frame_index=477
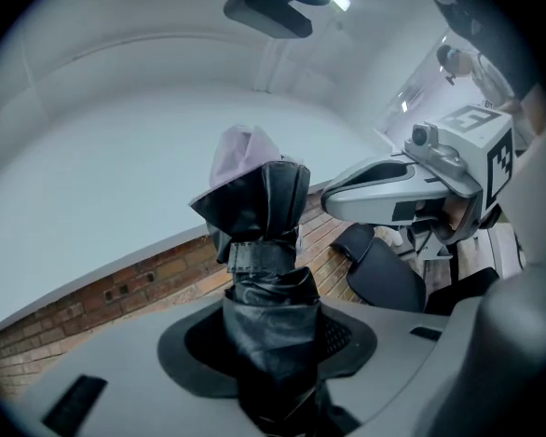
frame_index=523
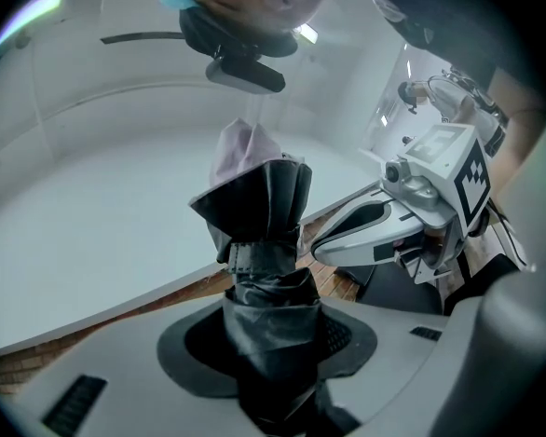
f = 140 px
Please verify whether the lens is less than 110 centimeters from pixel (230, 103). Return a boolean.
False

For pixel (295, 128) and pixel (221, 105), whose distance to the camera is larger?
pixel (295, 128)

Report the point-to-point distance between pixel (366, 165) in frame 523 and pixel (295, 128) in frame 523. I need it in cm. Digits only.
150.7

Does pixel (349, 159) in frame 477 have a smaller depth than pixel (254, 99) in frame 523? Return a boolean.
True

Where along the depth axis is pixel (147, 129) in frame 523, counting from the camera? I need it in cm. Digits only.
104.3

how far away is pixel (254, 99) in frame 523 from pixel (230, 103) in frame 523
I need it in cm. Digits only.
34.0

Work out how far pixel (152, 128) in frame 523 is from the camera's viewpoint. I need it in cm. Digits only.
107.3

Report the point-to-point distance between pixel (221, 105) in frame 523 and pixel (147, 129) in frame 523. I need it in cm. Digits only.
90.9

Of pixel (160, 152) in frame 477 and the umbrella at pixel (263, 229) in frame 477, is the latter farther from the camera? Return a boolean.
False

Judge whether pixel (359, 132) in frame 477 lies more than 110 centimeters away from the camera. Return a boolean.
True

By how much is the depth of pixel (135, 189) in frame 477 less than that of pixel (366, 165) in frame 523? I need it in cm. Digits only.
192.6

